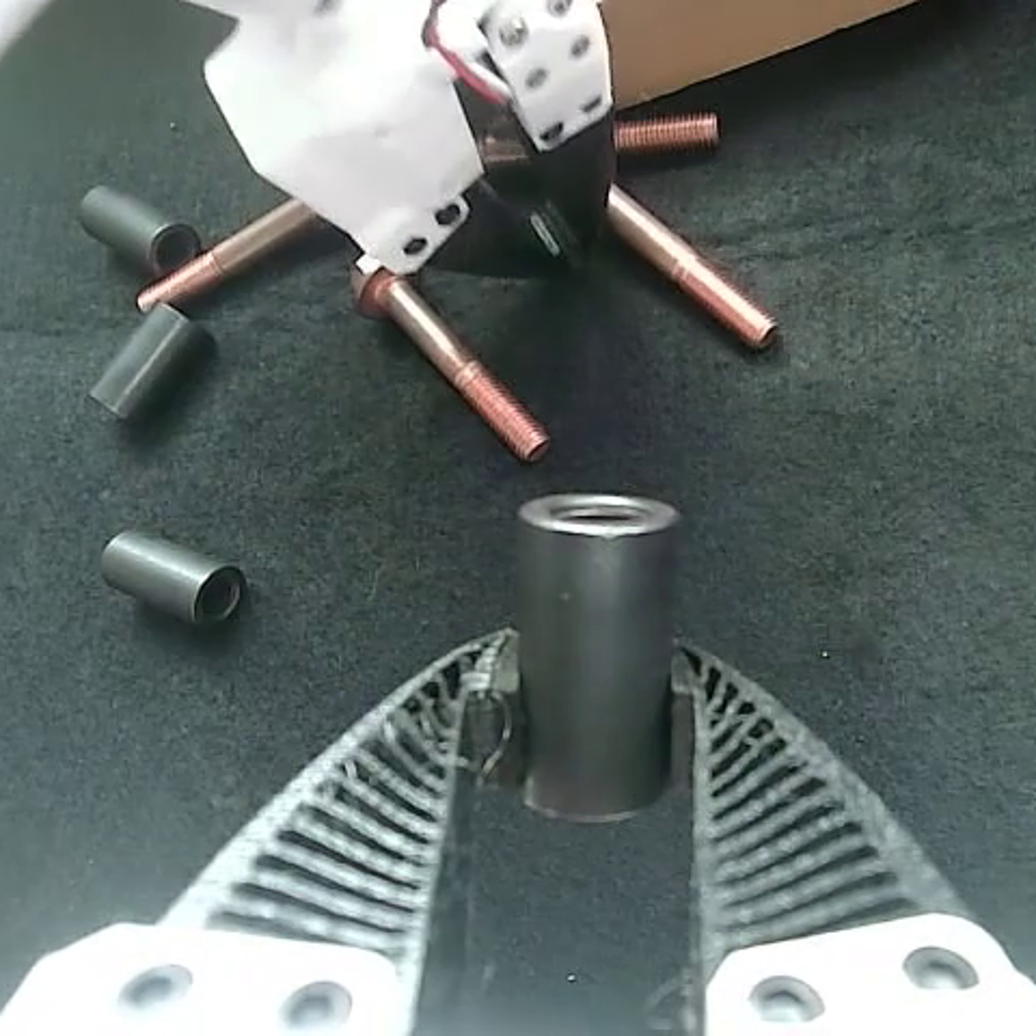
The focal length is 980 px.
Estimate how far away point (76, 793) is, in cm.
27.3
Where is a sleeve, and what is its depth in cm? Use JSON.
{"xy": [592, 583], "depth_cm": 11.3}
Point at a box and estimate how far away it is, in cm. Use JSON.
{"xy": [730, 33], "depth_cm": 25.9}
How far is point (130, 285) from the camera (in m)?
0.31
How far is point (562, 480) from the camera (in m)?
0.26
